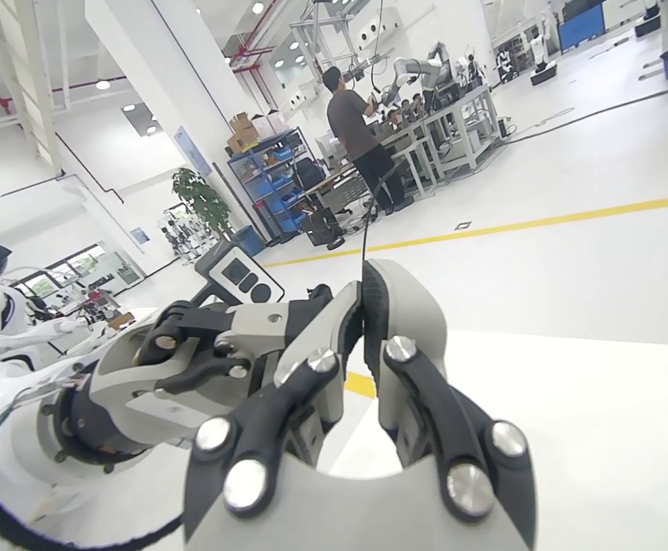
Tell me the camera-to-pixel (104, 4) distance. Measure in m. 3.93
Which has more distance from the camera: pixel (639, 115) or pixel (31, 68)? pixel (31, 68)
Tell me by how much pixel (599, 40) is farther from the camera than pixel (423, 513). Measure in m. 4.53
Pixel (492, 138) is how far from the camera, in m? 3.57
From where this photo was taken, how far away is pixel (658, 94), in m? 2.51
